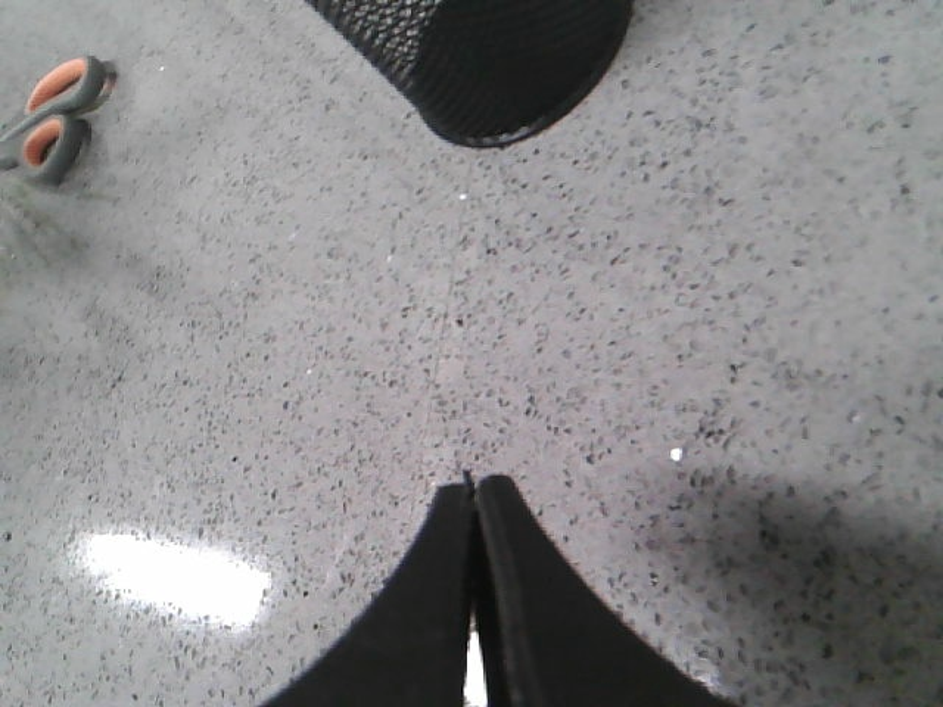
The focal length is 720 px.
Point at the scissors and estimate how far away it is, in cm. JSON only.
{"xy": [44, 143], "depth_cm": 42.2}
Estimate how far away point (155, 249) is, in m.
0.329
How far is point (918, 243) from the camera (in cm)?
16.3
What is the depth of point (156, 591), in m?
0.259
